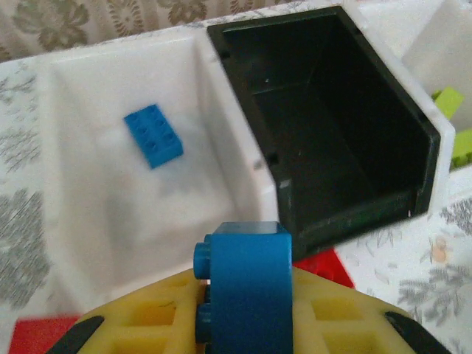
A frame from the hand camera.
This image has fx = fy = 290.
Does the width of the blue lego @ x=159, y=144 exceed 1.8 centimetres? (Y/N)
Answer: Y
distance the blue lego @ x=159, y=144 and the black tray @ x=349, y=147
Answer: around 17.2 centimetres
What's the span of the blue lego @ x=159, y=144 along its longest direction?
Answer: around 5.0 centimetres
